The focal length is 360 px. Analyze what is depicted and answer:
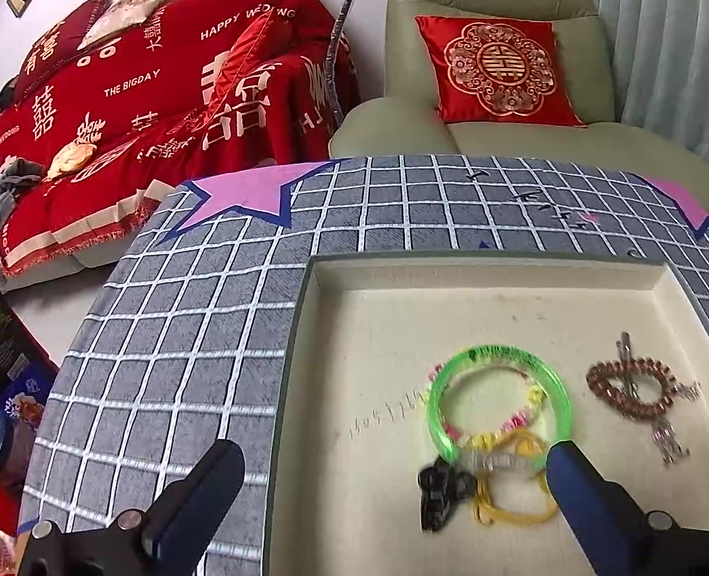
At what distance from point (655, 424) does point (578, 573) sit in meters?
0.107

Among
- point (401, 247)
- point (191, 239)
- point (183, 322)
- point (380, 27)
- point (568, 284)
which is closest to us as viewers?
point (568, 284)

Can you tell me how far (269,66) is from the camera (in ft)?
2.308

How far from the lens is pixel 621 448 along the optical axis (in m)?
0.152

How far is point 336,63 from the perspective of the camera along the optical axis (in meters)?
1.121

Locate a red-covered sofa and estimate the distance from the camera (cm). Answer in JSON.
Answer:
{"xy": [154, 100], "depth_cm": 118.6}

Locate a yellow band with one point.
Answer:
(507, 504)

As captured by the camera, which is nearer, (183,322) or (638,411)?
(638,411)

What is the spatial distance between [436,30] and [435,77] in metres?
0.158

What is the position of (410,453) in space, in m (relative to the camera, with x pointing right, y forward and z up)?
(0.028, 0.174, -0.086)

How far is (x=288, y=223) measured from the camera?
34.6 centimetres

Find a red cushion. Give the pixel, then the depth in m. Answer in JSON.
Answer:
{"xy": [499, 70], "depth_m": 0.786}

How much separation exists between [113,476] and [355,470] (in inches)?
6.50

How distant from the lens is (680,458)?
13.7 cm

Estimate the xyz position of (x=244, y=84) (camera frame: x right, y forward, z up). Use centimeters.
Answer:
(-25.6, 70.4, 46.4)

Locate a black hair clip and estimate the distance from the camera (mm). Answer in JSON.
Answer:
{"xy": [439, 489], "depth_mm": 149}

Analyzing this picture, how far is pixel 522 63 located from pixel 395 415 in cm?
99.7

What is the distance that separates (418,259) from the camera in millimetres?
244

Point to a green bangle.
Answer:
(499,400)

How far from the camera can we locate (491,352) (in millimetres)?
190

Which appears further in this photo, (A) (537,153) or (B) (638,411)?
(A) (537,153)

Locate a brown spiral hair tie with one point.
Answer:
(629, 389)

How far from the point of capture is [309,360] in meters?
0.214
